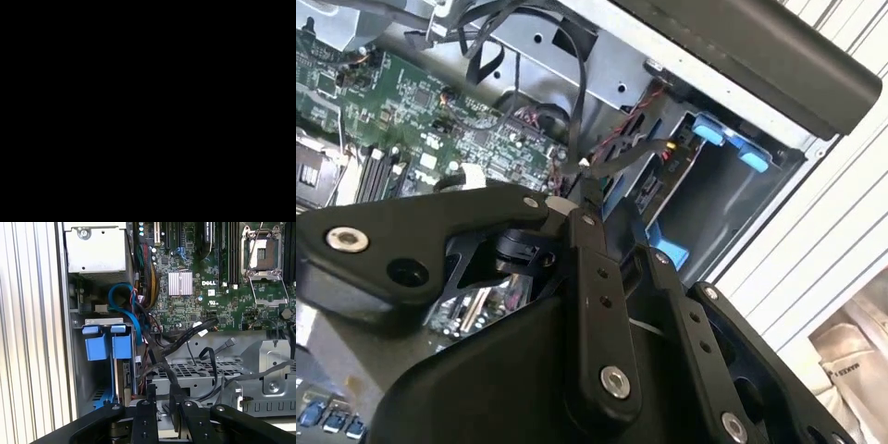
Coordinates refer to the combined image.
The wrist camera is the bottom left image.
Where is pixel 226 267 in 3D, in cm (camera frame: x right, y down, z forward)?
(13.6, -11.9, 31.6)

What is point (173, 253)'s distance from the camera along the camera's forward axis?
33.2cm

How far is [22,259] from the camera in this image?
1.150 ft

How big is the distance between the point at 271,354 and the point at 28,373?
17.67 inches

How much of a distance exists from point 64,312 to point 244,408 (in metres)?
0.288

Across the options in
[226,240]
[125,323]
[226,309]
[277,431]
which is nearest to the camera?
[277,431]

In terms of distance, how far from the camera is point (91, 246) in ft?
0.633

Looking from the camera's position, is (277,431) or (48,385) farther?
(48,385)

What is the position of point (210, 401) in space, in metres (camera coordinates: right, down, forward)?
(0.095, 0.100, 0.274)

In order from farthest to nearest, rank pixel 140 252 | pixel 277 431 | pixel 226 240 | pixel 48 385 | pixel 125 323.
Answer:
pixel 48 385
pixel 226 240
pixel 140 252
pixel 125 323
pixel 277 431

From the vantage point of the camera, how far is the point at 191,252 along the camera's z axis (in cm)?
33.4

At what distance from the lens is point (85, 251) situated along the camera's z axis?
0.193 metres

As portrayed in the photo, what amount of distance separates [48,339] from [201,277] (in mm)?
324

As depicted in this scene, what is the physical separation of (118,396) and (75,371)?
60 mm

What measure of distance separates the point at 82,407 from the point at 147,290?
183mm

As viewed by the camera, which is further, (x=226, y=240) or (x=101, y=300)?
(x=226, y=240)

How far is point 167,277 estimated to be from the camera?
0.336 meters

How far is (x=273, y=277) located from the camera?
13.19 inches

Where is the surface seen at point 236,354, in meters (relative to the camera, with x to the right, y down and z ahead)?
(0.179, 0.039, 0.366)

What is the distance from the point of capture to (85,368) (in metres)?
0.249

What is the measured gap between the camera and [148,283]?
0.264 meters

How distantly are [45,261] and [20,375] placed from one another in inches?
9.27
